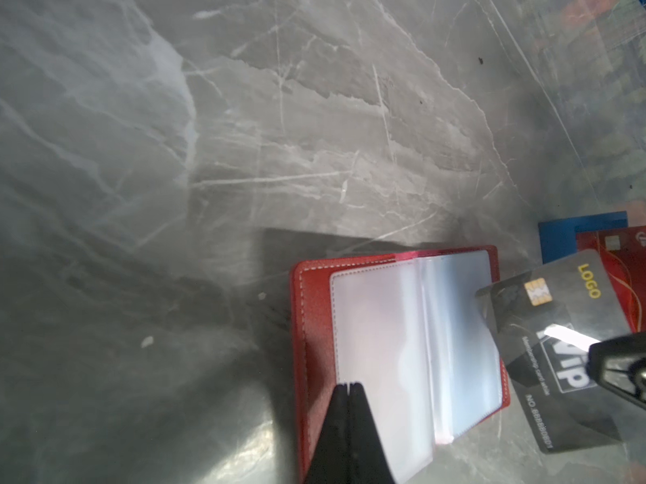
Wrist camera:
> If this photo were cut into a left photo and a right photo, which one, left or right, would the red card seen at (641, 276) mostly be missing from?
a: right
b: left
b
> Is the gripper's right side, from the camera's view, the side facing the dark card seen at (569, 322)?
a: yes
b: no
a
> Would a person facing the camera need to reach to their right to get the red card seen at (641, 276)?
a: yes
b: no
b
